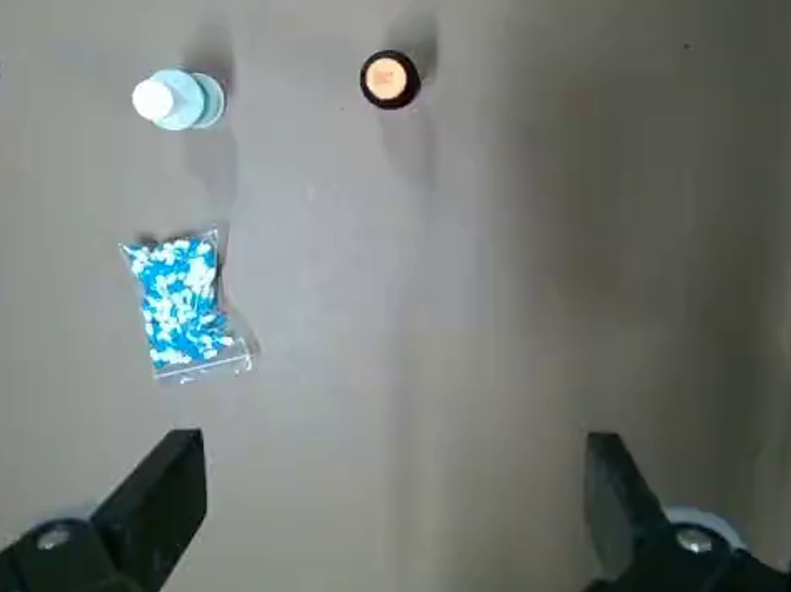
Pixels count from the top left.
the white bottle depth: 47cm
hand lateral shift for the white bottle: 19cm left
